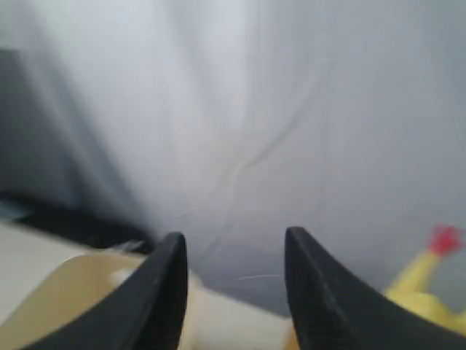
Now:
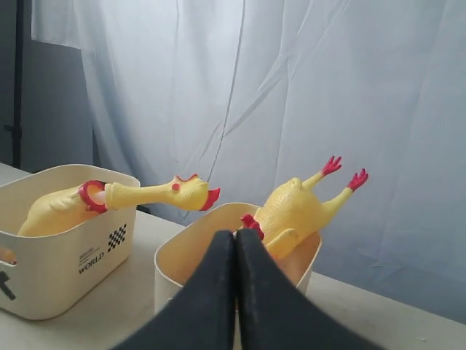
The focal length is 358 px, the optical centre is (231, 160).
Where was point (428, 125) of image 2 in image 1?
out of view
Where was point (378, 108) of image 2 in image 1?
[463, 135]
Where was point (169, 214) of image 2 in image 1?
hidden
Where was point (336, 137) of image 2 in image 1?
[397, 173]
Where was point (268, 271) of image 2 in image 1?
on the gripper
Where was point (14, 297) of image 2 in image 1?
out of view
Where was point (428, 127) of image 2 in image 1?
out of view
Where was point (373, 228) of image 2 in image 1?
[446, 285]
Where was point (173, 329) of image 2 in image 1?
on the gripper
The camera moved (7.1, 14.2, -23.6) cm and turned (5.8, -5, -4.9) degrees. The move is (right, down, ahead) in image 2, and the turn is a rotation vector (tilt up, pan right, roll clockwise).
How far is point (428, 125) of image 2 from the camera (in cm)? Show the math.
In image 1: out of view, so can't triangulate
Depth ≈ 65.8 cm
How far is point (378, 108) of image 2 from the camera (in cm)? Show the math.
In image 1: (463, 135)
Lens distortion: small
Corrected for the turn = (463, 135) rotated by (-5.8, 5, 4.9) degrees = (510, 193)
Parallax in x = 510 - 378 = 132 px
Pixels from centre = 510 - 231 = 279 px
Depth = (focal length · move right - pixels from centre · move ahead) / parallax = (358 · 7.1 - 279 · (-23.6)) / 132 = (2541.8 - (-6584.4)) / 132 = 9126.2 / 132 = 69.1 cm
